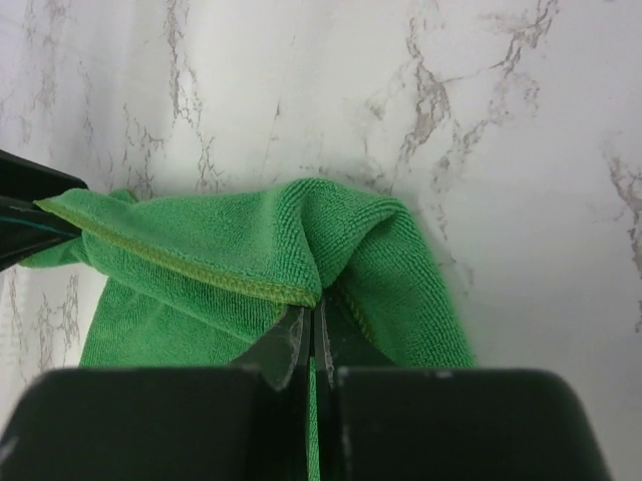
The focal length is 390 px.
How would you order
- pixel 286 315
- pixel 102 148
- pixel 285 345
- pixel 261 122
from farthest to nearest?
pixel 102 148, pixel 261 122, pixel 286 315, pixel 285 345

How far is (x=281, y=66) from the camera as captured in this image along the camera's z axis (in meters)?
0.181

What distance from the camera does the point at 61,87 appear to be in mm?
301

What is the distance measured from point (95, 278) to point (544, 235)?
0.260 meters

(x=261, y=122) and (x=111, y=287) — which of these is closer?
(x=261, y=122)

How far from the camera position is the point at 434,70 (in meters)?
0.141

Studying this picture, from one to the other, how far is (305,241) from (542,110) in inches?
3.38

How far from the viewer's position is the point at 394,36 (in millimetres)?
151

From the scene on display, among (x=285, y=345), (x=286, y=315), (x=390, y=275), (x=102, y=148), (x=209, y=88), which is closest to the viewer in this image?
(x=285, y=345)

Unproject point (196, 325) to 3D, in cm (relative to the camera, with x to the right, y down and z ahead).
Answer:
(-6.0, 4.1, 19.1)

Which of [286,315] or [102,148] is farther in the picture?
[102,148]

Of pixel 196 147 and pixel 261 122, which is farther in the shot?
pixel 196 147

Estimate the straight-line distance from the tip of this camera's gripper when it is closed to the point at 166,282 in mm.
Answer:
71

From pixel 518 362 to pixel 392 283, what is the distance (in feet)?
0.150

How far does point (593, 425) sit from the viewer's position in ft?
0.363

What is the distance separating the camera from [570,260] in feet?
0.380

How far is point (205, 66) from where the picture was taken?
0.210m

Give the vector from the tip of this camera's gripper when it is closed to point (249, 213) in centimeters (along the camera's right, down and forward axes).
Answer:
(-2.6, -3.2, 0.6)

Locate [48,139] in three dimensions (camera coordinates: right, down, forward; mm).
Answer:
(-216, -81, 310)

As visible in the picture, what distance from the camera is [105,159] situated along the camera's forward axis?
0.854 feet

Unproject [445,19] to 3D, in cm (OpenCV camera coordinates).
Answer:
(4.6, -8.0, 14.0)

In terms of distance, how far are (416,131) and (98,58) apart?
0.811ft

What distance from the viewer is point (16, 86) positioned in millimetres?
349

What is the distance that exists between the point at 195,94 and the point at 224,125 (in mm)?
32

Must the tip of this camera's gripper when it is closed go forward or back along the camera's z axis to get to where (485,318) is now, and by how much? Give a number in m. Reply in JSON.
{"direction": "back", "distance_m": 0.021}

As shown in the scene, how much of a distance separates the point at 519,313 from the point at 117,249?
0.169 meters

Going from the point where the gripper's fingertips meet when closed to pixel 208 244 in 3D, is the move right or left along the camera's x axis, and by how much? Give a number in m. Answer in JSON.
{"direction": "left", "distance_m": 0.042}
